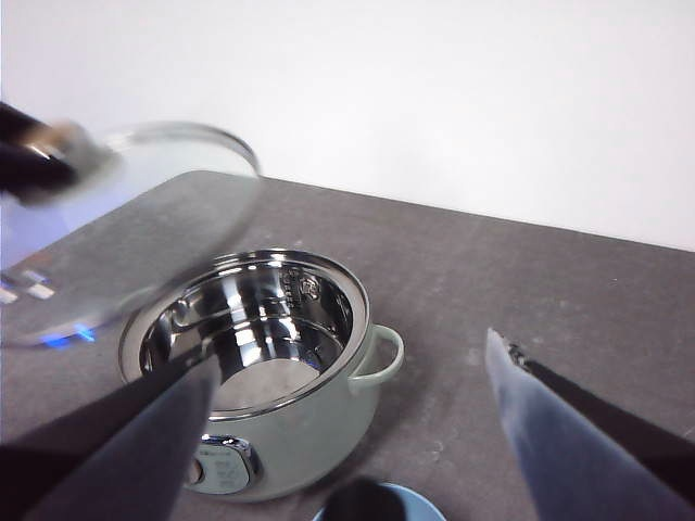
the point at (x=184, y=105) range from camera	1.005 meters
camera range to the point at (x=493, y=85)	0.717 meters
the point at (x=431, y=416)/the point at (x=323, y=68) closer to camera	the point at (x=431, y=416)
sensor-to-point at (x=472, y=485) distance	0.454 meters
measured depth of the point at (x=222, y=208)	0.919 meters
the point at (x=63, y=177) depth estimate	0.325 meters
